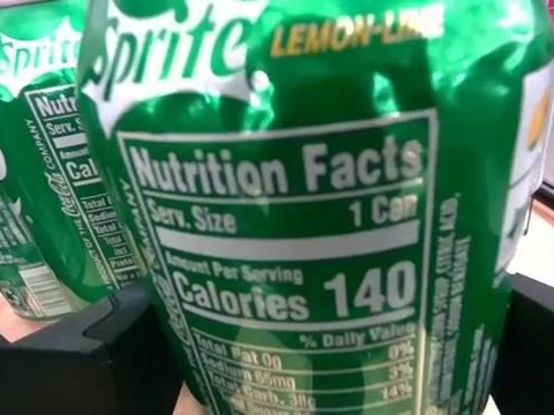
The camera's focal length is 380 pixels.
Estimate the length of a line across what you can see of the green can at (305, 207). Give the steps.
Real size ≈ 6.2 cm
Opposite edges: (118, 207), (526, 207)
Size in the image = 526 - 118 = 408 px
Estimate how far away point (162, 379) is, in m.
0.078
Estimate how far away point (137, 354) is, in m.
0.068
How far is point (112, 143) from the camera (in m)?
0.051
